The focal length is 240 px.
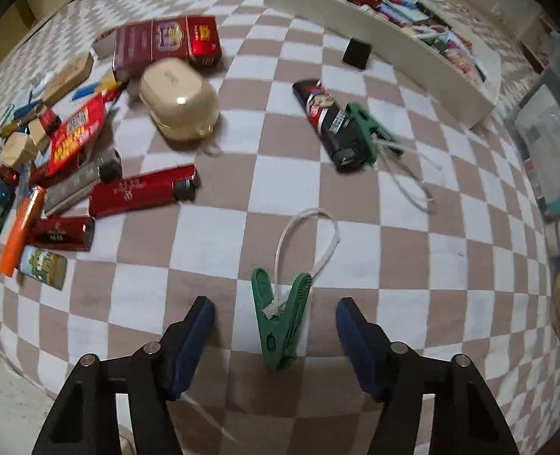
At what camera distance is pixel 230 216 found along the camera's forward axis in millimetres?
131

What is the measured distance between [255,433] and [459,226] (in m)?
0.20

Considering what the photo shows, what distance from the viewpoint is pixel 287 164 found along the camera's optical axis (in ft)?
0.47

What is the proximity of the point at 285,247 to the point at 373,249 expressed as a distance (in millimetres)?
52

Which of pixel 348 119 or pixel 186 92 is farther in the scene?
pixel 348 119

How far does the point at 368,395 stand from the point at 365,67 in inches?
10.44

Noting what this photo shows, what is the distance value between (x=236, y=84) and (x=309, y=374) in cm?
20.7

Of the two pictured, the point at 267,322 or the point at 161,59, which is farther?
the point at 161,59

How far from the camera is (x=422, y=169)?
0.15 metres

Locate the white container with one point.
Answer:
[407, 54]

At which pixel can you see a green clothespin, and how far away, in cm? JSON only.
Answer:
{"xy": [281, 318], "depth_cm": 10.2}

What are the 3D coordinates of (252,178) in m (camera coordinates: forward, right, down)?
(0.138, -0.016, -0.029)

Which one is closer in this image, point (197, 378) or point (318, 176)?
point (197, 378)

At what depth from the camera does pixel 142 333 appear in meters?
0.11

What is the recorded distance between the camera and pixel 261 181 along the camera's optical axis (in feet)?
0.45

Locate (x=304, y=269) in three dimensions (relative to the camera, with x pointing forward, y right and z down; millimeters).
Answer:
(125, 13, 22)

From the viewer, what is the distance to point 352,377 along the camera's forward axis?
0.11 meters

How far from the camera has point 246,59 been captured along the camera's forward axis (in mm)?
172

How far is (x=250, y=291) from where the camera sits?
0.12m
